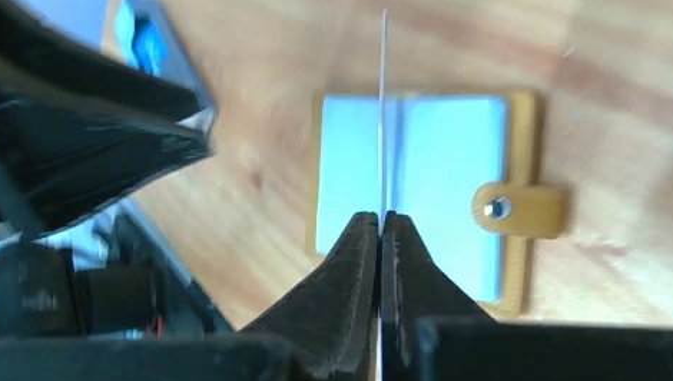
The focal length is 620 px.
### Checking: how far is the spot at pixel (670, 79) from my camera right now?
The spot at pixel (670, 79) lies at roughly 22.6 cm from the camera.

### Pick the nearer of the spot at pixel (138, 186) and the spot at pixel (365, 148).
The spot at pixel (138, 186) and the spot at pixel (365, 148) differ in depth, and the closer of them is the spot at pixel (138, 186).

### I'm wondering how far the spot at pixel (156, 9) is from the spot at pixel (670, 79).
Between the spot at pixel (670, 79) and the spot at pixel (156, 9), the distance is 45.4 cm.

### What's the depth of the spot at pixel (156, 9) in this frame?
Along the camera's viewing axis, the spot at pixel (156, 9) is 55.4 cm out.

